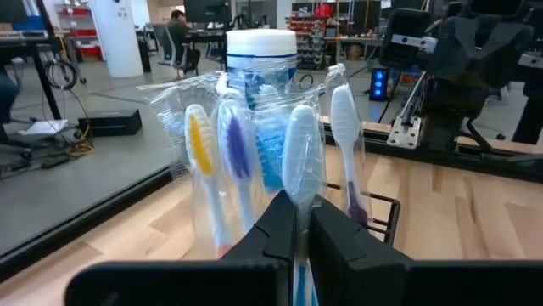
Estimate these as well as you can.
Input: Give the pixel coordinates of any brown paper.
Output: I can't find the brown paper in this picture.
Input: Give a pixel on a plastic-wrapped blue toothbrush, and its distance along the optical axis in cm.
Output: [302, 157], 9.5 centimetres
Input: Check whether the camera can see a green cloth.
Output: no
